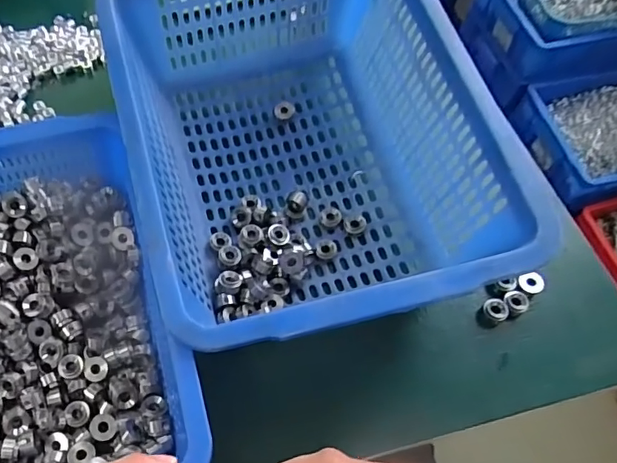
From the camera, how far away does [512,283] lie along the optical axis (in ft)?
1.57

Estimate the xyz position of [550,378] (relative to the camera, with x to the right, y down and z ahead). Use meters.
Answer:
(0.195, 0.125, 0.462)

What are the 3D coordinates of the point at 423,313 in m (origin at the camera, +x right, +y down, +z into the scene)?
(0.094, 0.073, 0.463)

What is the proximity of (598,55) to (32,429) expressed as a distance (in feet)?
5.39

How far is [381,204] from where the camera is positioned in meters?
0.51

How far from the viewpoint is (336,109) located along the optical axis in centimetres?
56.0

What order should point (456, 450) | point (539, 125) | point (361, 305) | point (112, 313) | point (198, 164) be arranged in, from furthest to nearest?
point (456, 450)
point (539, 125)
point (198, 164)
point (112, 313)
point (361, 305)

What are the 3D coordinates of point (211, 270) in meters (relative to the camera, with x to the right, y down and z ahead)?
(-0.088, 0.035, 0.447)

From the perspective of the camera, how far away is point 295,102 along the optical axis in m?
0.56

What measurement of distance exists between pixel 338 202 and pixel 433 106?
0.11 meters

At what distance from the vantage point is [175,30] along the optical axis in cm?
51.0

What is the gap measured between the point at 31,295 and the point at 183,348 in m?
0.15

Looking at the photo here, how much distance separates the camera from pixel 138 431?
0.33m

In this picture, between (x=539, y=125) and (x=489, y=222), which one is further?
(x=539, y=125)

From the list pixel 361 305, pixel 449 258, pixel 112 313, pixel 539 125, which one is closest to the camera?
pixel 361 305

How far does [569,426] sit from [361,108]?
124.3 centimetres

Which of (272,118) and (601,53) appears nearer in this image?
(272,118)

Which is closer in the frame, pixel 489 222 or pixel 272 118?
pixel 489 222

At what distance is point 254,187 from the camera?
1.687 ft

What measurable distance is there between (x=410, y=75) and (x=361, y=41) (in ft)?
0.29

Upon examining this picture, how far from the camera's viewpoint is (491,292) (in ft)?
1.60

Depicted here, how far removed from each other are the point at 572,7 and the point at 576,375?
1375mm

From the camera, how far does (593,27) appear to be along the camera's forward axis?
1.50 m
